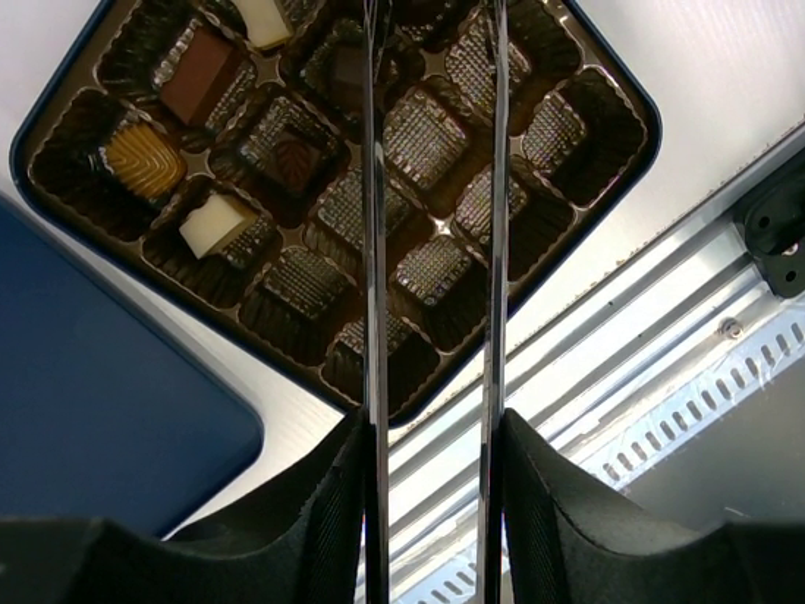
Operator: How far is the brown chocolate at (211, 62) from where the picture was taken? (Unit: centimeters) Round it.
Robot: 22
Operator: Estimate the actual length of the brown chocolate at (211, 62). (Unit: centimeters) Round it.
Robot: 3
